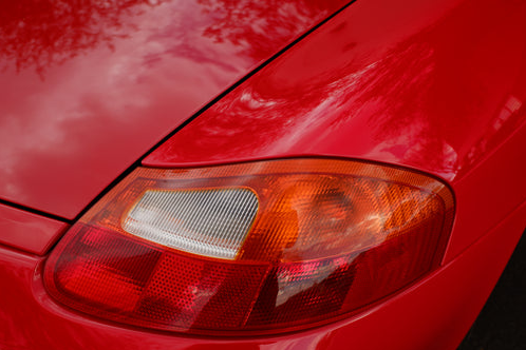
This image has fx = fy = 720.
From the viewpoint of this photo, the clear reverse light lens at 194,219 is 72.6 cm away.
